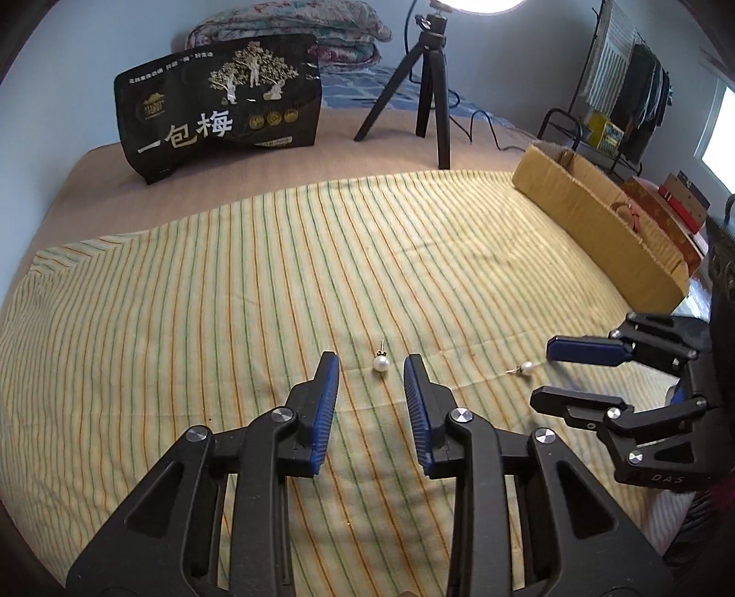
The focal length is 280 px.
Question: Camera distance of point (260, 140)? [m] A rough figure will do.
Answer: I'd estimate 0.27m.

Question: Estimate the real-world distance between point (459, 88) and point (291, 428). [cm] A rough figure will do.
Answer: I get 198cm.

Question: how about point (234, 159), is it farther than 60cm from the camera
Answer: No

